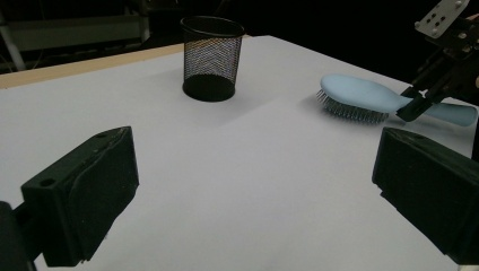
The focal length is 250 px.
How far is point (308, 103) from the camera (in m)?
0.40
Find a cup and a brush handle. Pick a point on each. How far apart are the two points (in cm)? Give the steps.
Cup: at (210, 76), depth ≈ 33.7 cm
Brush handle: at (458, 114), depth ≈ 34.5 cm
Gap in the image plane ≈ 35.4 cm
Depth gap = 34.5 - 33.7 = 0.8 cm
Total distance = √(gap in the image plane² + depth gap²) = √(35.4² + 0.8²) = 35.4 cm
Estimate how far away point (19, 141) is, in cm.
25.1
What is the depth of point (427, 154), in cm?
7.3
